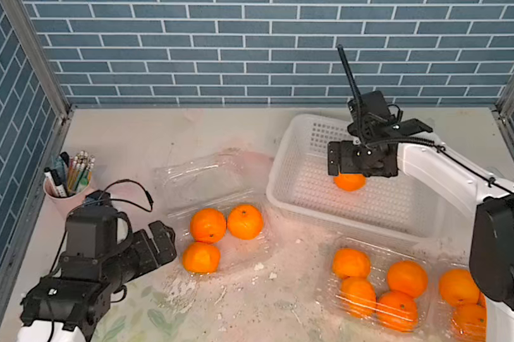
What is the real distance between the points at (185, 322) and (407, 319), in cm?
40.6
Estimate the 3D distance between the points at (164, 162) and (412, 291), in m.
0.62
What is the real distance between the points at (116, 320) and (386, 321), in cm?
49.9
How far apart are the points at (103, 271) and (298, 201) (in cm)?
51.3
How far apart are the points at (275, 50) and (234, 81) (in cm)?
14.5
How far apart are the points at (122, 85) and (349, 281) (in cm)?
76.3
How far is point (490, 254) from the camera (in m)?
0.55
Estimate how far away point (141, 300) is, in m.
0.90
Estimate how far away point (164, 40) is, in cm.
110.5
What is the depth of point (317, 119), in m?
1.07
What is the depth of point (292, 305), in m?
0.90
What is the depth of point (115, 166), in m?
1.11
